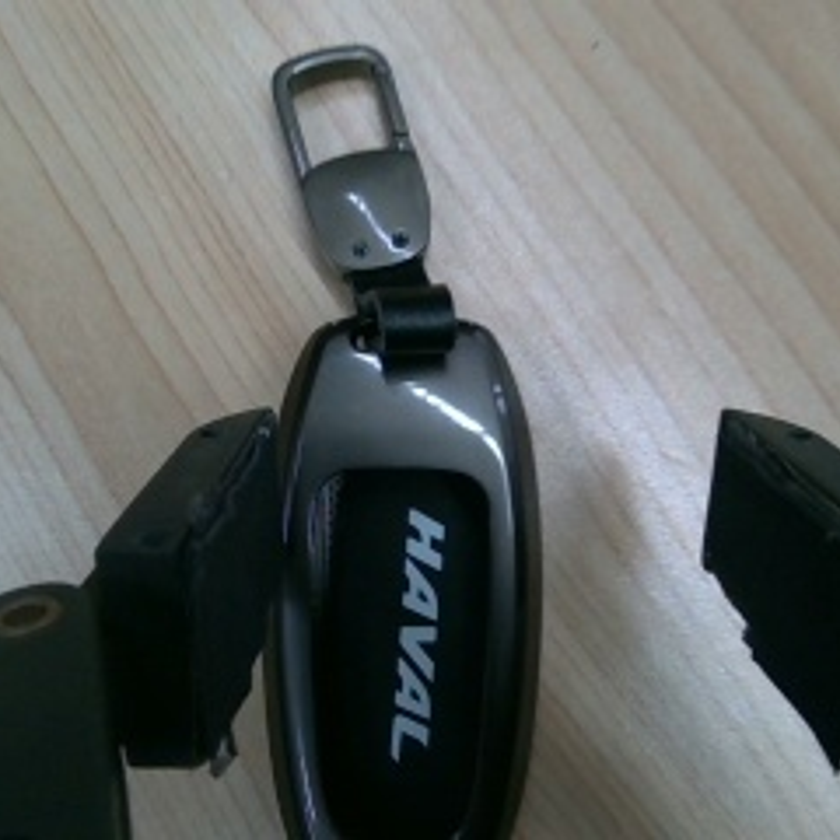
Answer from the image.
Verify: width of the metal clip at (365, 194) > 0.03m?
no
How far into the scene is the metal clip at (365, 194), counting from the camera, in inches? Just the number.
5.0
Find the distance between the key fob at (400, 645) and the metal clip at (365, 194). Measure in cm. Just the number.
7.3
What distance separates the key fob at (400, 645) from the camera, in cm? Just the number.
11.5
